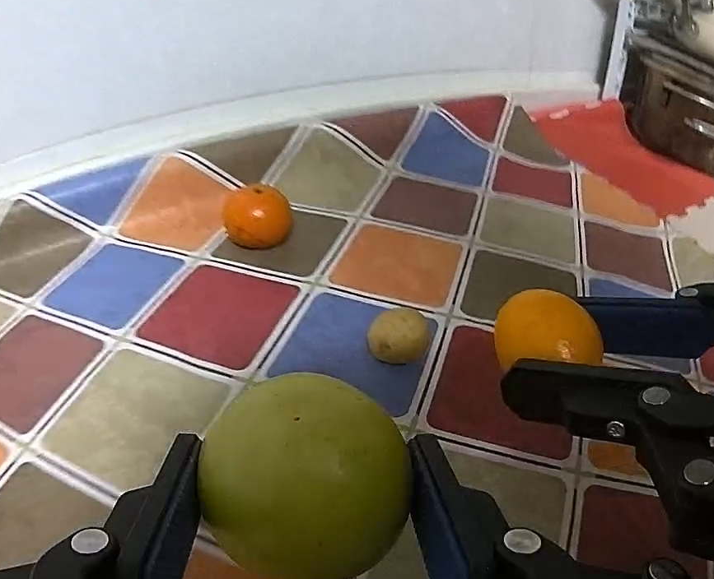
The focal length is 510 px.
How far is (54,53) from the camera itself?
0.861 ft

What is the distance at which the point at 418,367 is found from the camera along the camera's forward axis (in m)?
0.238

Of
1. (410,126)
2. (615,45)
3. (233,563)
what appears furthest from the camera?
(615,45)

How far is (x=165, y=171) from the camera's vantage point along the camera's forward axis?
320mm

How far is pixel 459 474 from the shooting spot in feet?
0.633

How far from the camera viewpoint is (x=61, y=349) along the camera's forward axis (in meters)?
0.232

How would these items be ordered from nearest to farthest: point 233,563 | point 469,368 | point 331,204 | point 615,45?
point 233,563
point 469,368
point 331,204
point 615,45

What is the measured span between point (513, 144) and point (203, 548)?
413mm

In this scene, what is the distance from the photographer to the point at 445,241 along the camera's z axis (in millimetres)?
323

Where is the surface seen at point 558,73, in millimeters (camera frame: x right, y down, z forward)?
(238, -251, 518)

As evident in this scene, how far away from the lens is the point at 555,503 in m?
0.182

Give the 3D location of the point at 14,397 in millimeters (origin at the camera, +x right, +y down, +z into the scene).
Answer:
(-168, 52, 204)

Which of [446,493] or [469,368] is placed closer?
[446,493]

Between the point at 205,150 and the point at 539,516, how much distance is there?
0.301 m

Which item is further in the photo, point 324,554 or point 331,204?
point 331,204

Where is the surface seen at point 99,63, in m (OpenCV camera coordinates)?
(-0.168, -0.156, 0.284)

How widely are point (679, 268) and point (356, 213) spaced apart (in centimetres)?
24.3

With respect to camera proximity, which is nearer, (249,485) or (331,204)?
(249,485)

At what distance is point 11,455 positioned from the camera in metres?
0.179

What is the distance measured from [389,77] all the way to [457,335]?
26.3cm

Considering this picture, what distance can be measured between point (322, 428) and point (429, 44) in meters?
0.410

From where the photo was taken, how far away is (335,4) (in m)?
0.349

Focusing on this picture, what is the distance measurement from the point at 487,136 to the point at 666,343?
0.333 meters
